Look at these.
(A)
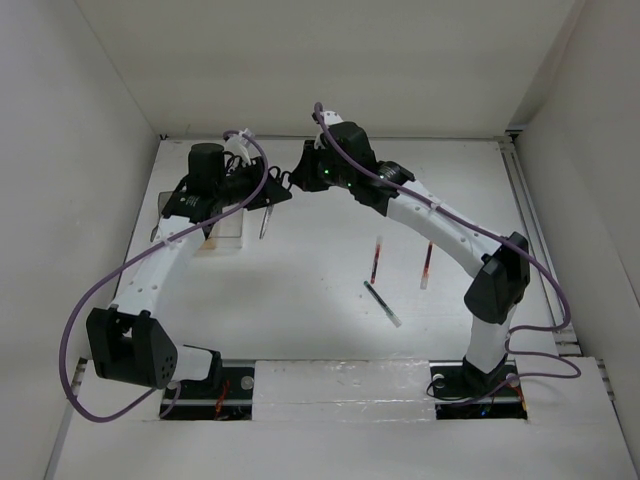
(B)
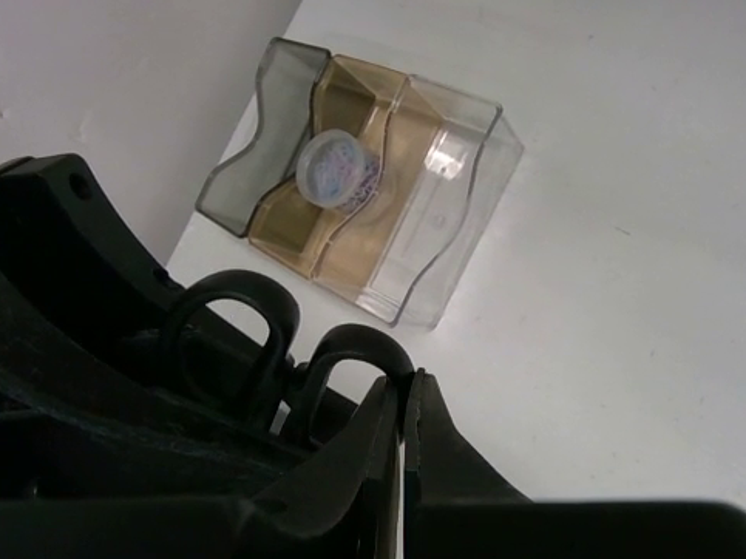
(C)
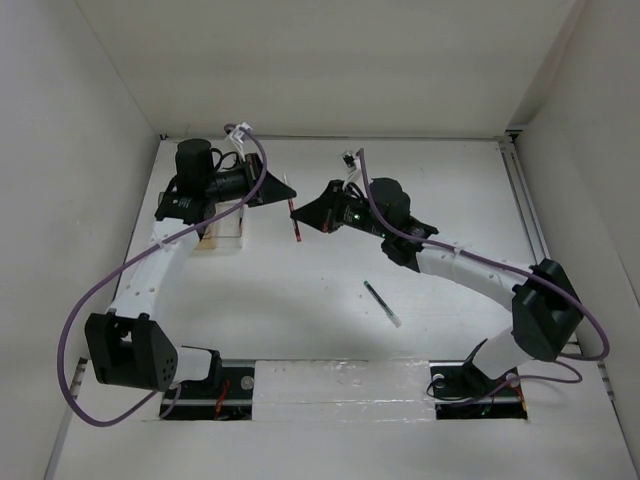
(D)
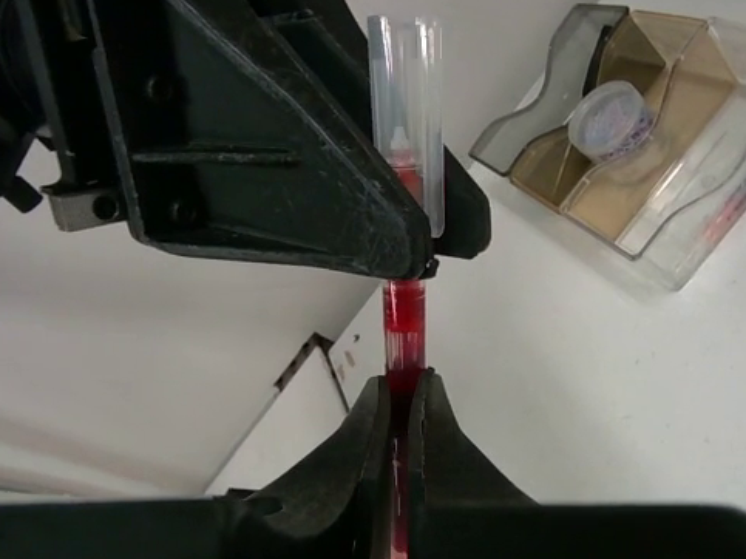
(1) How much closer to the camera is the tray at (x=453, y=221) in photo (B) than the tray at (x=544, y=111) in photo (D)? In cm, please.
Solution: 8.1cm.
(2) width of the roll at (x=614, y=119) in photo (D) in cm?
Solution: Approx. 5.9cm.
